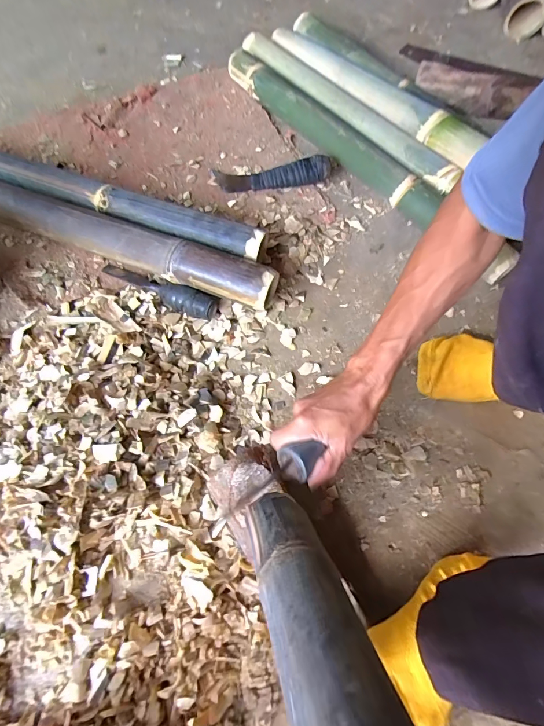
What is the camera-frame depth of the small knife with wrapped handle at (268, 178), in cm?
65.5
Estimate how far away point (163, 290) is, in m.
0.53
